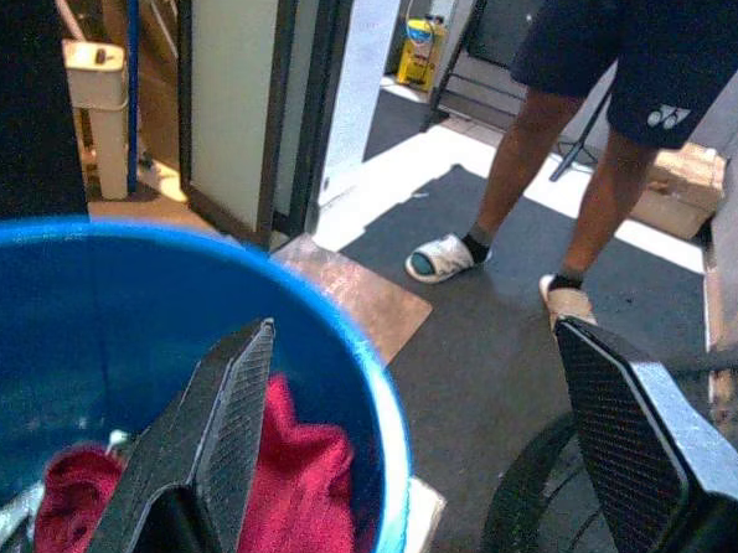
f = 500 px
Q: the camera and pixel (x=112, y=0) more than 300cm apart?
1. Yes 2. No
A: 2
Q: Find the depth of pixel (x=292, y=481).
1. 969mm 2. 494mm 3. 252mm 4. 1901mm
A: 3
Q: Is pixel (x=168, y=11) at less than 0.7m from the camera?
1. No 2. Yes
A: 1
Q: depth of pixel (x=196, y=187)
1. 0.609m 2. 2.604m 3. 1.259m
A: 3
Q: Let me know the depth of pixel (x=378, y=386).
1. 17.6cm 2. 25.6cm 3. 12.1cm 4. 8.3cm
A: 2
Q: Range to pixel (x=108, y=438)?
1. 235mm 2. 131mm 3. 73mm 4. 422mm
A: 4
